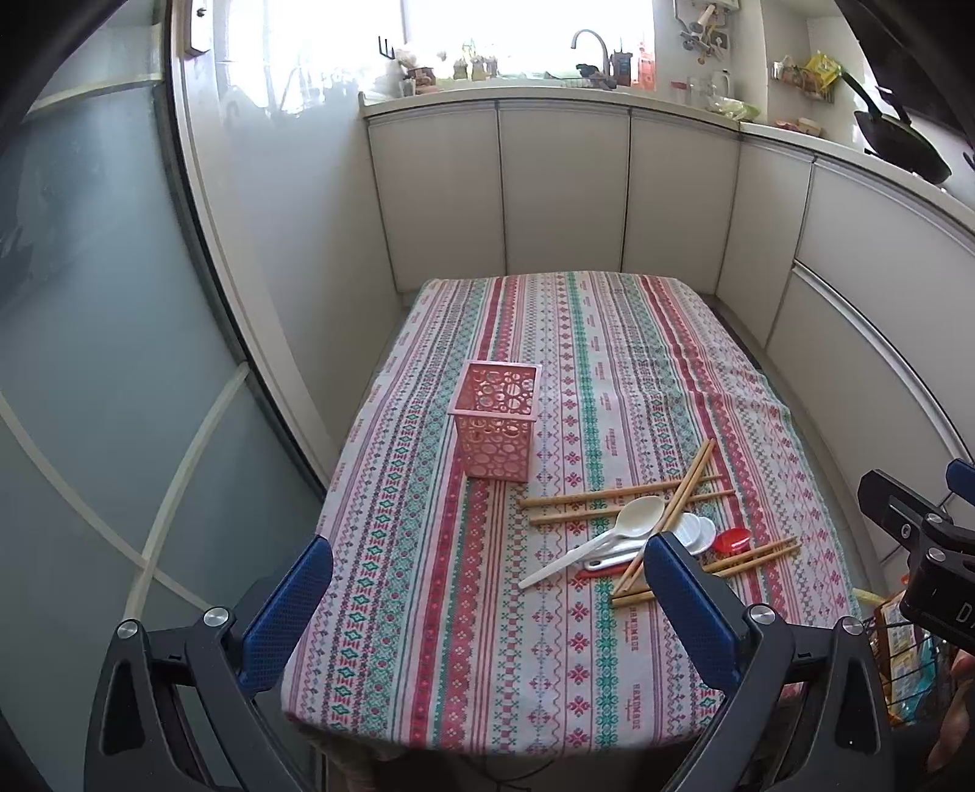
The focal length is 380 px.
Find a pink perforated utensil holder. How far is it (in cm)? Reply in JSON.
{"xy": [496, 420], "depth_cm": 32.8}
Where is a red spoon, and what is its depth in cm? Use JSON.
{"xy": [731, 541], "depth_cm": 31.2}
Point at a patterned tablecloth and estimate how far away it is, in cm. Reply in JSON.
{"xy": [584, 341], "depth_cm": 57.8}
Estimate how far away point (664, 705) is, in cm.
22.2
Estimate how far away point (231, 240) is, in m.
0.30
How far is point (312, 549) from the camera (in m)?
0.09
